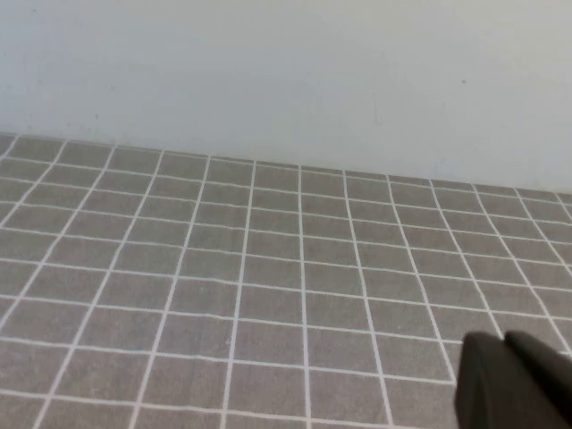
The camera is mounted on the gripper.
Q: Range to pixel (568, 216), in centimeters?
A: It's about 57.9cm away.
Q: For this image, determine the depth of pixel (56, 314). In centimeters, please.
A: 35.5cm from the camera.
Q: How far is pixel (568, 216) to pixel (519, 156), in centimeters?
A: Estimated: 8.2cm.
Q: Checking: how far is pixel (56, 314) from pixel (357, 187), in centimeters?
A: It comes to 33.2cm.
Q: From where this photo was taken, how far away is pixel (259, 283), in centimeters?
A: Roughly 41.1cm.
